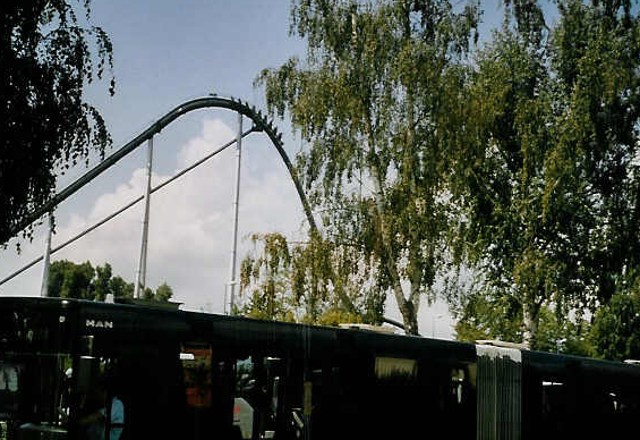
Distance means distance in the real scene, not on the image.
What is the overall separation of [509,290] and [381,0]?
11129mm

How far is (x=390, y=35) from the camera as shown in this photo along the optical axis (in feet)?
90.3

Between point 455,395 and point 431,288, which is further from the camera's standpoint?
point 431,288

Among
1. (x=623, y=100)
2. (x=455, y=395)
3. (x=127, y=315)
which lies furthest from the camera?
(x=623, y=100)

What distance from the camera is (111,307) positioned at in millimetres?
10477

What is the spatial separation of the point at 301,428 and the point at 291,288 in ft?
43.4

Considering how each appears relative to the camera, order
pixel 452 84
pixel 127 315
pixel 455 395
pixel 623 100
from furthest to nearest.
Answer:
pixel 623 100 → pixel 452 84 → pixel 455 395 → pixel 127 315

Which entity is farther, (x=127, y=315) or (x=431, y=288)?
(x=431, y=288)

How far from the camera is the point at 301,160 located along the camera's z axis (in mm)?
27650

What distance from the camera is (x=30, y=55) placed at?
12.9 meters

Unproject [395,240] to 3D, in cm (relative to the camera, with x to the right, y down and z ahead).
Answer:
(212, 59, 2679)

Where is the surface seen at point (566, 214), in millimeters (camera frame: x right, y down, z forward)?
(8218, -156, 32276)

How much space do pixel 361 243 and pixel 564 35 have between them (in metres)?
12.1

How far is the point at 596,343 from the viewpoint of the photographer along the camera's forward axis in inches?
1974

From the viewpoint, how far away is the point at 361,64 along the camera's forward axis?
27394 millimetres

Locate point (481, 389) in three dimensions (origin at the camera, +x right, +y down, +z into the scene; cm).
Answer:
(290, 304, 1714)

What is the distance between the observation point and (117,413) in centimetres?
1026

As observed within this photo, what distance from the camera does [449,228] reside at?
2820cm

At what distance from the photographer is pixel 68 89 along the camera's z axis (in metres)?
13.6

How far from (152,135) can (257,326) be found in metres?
17.8

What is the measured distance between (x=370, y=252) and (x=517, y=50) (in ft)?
37.7

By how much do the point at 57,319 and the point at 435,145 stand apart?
725 inches
